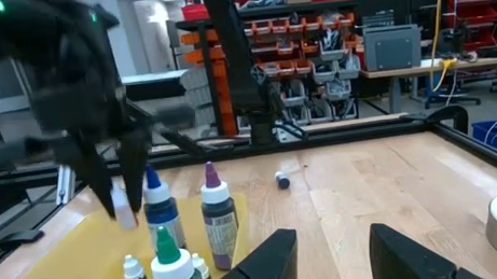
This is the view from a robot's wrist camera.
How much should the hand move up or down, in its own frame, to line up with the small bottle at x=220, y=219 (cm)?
down: 10.9 cm
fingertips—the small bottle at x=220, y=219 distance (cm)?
26.5 cm
